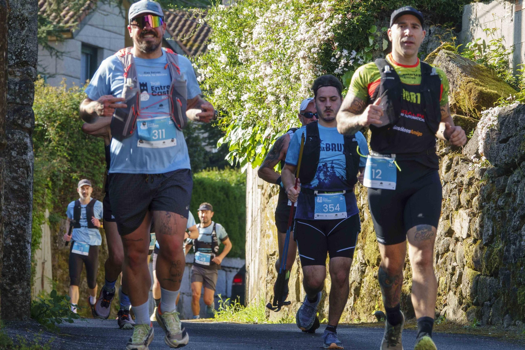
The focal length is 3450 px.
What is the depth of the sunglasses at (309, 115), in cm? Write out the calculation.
Opposite edges: (300, 114), (318, 115)
True span parallel to the image plane ≈ 12.4 cm
Span in pixels = √((318 - 300)² + (115 - 114)²) = 18 px
Distance from the camera = focal length · true span / span in pixels = 3450 · 12.4 / 18 = 2376.7 cm
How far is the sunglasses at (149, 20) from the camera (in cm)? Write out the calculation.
Opposite edges: (129, 22), (163, 21)
True span parallel to the image plane ≈ 17.0 cm
Span in pixels = √((163 - 129)² + (22 - 21)²) = 34 px
Distance from the camera = focal length · true span / span in pixels = 3450 · 17.0 / 34 = 1725.0 cm
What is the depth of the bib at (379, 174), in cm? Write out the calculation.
Opposite edges: (382, 155), (382, 188)
True span parallel to the image plane ≈ 16.7 cm
Span in pixels = 188 - 155 = 33 px
Distance from the camera = focal length · true span / span in pixels = 3450 · 16.7 / 33 = 1745.9 cm
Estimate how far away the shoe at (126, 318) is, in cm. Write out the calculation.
Opposite edges: (125, 309), (125, 329)
True span parallel to the image plane ≈ 13.0 cm
Span in pixels = 329 - 309 = 20 px
Distance from the camera = focal length · true span / span in pixels = 3450 · 13.0 / 20 = 2242.5 cm
